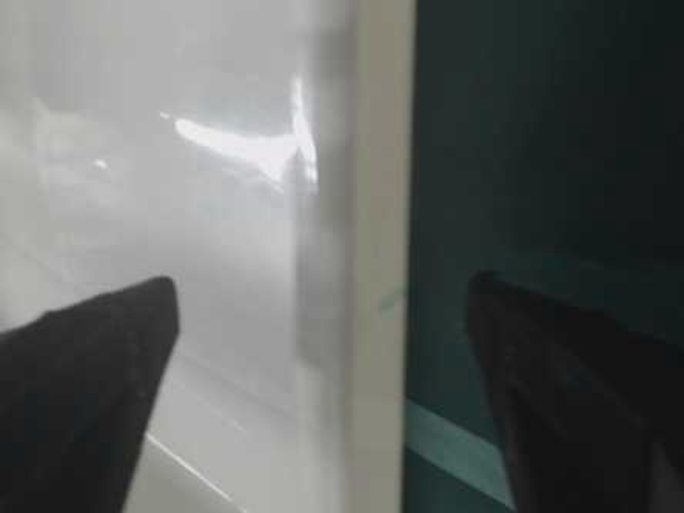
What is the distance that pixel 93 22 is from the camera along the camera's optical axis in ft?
0.847

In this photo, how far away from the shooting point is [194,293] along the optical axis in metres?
0.251

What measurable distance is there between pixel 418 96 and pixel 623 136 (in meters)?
0.041

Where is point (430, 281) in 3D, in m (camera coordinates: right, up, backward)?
(0.016, -0.005, -0.184)

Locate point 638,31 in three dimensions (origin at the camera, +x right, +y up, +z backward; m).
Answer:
(0.041, 0.031, -0.140)

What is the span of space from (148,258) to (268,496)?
71 mm

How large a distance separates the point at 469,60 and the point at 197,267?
10.5cm

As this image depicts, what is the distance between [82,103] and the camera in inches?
10.77

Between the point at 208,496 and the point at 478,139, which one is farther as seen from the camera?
the point at 208,496

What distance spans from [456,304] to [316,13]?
0.201 feet

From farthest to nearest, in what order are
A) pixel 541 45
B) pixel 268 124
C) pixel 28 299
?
pixel 28 299
pixel 268 124
pixel 541 45

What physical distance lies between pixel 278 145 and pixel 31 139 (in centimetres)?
12.7

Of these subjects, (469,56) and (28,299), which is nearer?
(469,56)

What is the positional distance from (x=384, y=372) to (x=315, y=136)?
4.8 cm

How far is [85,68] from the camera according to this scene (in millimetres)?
267

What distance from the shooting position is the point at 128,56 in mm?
248

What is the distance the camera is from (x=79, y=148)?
28.1cm

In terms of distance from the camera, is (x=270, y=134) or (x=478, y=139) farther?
(x=270, y=134)

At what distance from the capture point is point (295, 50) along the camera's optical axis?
198 millimetres

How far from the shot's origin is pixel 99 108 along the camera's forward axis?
26.6 centimetres

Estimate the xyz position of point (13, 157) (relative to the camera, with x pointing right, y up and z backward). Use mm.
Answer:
(-107, 32, -321)

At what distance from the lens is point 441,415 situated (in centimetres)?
19.1

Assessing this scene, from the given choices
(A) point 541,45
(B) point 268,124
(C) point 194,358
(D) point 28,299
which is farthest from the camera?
(D) point 28,299
